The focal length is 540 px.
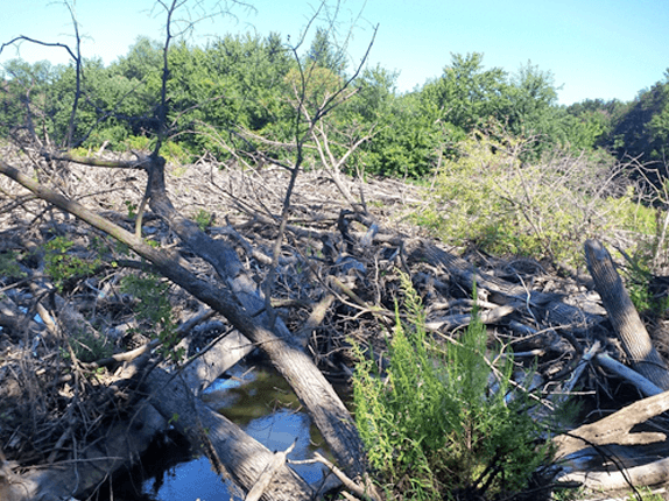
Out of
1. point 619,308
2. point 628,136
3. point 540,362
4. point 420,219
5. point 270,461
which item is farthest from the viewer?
point 628,136

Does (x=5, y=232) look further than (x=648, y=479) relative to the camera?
Yes

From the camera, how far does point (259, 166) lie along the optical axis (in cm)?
1161

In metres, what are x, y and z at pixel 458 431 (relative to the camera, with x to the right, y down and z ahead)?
(0.59, 0.87, 2.60)

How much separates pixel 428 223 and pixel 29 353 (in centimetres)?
631

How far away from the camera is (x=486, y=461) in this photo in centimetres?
267

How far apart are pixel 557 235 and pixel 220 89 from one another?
12819mm

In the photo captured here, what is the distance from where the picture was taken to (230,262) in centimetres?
545

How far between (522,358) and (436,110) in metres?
9.88

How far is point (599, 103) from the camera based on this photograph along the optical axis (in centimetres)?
4858

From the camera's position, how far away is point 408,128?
1470 cm

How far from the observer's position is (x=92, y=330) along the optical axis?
17.0 feet

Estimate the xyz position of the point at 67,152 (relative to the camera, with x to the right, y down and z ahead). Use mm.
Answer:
(-2665, -981, 5333)

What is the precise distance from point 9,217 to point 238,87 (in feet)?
37.2

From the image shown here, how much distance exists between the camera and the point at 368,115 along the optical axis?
16513 millimetres

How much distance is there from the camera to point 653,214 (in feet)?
26.5

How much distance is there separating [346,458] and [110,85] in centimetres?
2262

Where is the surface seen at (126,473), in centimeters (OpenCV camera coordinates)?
(-196, 210, 508)

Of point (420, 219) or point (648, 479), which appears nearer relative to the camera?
point (648, 479)

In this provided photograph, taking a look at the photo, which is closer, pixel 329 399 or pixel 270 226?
pixel 329 399

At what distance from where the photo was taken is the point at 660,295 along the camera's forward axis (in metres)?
6.02

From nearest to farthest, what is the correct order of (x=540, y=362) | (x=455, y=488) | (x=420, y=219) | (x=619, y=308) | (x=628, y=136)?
(x=455, y=488) < (x=619, y=308) < (x=540, y=362) < (x=420, y=219) < (x=628, y=136)

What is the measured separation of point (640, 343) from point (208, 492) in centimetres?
441
